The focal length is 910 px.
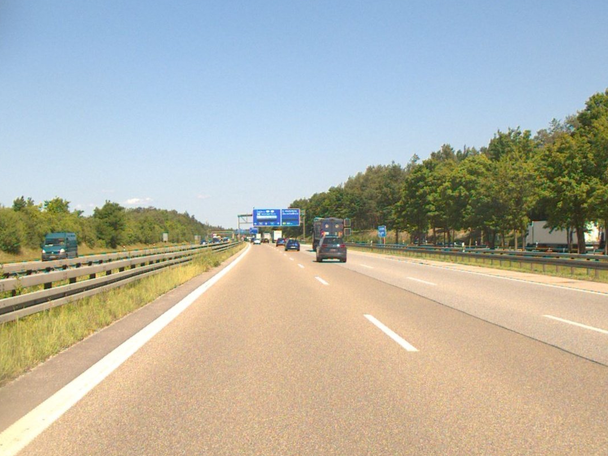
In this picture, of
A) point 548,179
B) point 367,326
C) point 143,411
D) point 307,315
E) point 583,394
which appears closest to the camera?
point 143,411

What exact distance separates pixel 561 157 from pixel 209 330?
57433mm

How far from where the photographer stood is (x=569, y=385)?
945cm

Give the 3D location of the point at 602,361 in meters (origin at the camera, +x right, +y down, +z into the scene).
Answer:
(3.67, 1.56, 11.31)

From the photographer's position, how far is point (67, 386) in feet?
30.2

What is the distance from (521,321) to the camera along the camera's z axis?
16632 millimetres

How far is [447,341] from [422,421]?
5.97m

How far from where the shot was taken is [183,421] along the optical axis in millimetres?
7465

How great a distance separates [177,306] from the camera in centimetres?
1945

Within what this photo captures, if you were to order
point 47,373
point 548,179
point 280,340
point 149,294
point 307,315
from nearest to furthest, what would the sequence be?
point 47,373
point 280,340
point 307,315
point 149,294
point 548,179

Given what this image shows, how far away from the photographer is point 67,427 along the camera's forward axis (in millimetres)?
7254

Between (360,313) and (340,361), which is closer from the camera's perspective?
(340,361)

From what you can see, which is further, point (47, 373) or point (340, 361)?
point (340, 361)

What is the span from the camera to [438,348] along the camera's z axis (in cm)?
1261

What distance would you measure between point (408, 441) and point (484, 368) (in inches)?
164

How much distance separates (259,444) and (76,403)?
2.36 m

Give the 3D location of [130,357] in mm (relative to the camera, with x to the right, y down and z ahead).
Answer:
(-2200, 1563, 11541)

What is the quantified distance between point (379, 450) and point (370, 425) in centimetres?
85

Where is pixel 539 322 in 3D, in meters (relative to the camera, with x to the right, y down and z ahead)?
(4.22, 1.63, 16.45)

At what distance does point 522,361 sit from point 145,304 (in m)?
10.8

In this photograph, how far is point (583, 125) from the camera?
71.8 m

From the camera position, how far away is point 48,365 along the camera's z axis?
10.7m

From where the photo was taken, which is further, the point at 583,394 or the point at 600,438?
the point at 583,394
